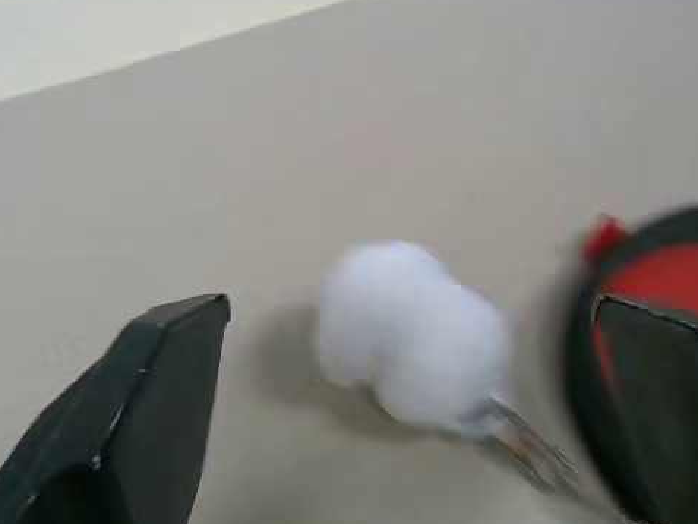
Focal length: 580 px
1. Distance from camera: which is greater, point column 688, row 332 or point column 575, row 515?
point column 575, row 515
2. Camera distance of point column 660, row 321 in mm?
82 millimetres
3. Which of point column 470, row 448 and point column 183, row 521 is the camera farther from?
point column 470, row 448
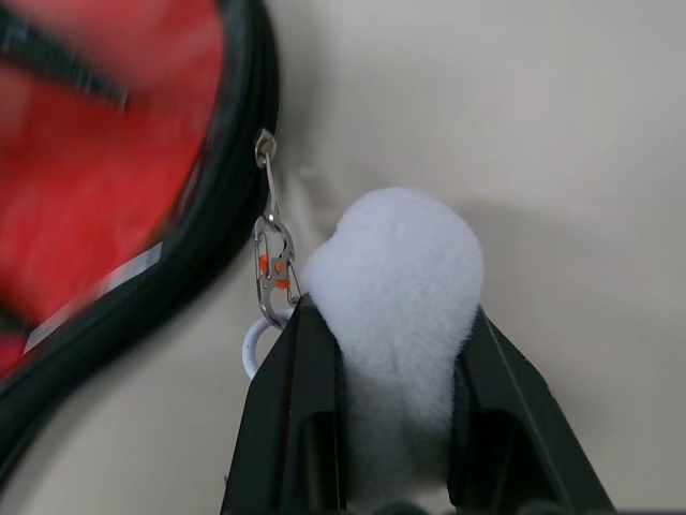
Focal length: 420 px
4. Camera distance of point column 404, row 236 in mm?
70 millimetres
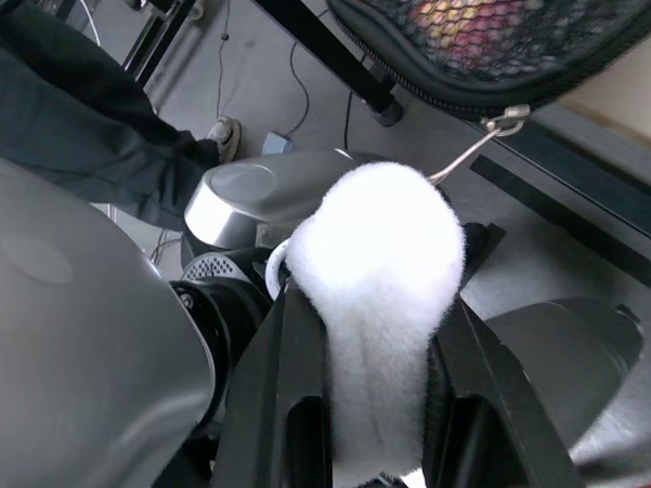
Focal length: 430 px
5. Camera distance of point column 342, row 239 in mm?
71 millimetres
